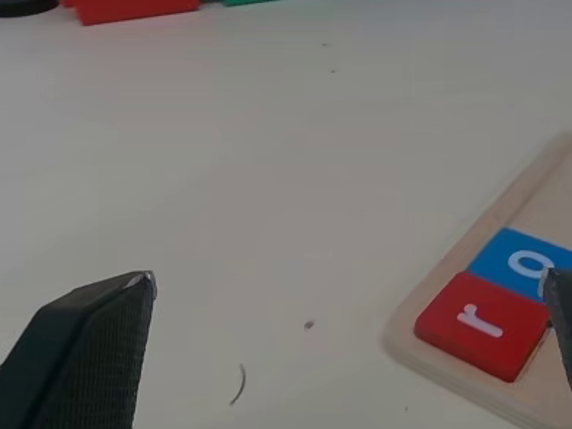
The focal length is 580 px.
(1) Would you say the red tile located at x=483, y=323 is narrower than 16 mm? Write 1 for yes and 0 for no.
Solution: 0
(2) Picture-wise, does getting the blue tile located at x=515, y=258 to the red tile located at x=483, y=323 require moving it down or up?
Solution: Down
(3) Which way should someone move the blue tile located at x=515, y=258 so it appears centred left-to-right in the photo, with the camera unchanged?
Solution: Left
